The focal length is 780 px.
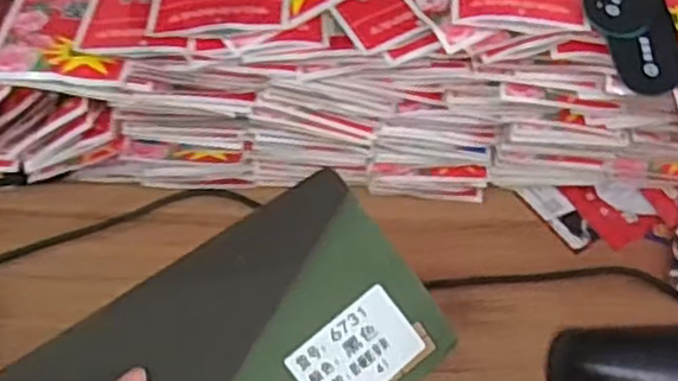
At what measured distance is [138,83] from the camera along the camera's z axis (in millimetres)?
764

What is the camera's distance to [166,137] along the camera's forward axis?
818mm

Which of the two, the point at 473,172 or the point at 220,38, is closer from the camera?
the point at 220,38

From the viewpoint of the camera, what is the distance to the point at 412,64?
27.83 inches

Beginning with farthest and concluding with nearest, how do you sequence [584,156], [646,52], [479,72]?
1. [584,156]
2. [479,72]
3. [646,52]

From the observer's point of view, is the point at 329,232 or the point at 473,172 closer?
the point at 329,232

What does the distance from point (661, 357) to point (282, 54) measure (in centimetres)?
42.4

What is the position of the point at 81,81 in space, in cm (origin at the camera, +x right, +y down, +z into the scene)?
(-22.6, -9.9, 76.2)

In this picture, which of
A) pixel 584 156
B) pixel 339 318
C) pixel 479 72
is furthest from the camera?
pixel 584 156

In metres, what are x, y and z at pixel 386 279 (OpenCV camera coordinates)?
(0.028, 0.050, 0.442)

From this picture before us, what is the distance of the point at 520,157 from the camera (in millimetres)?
791

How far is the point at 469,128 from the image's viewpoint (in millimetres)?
774

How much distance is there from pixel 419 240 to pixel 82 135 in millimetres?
346

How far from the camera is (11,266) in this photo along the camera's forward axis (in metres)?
0.871

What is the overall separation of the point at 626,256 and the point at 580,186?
98 mm

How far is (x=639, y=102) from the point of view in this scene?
0.691 m

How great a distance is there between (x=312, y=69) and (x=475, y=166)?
0.207 metres

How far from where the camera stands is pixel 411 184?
2.733 ft

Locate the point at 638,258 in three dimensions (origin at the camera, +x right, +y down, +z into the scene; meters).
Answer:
(0.307, 0.070, 0.765)

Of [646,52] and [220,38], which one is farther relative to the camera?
[220,38]

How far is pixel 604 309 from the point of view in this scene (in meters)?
0.749

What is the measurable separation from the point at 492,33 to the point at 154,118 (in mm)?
341

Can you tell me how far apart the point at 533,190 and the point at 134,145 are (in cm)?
41.3
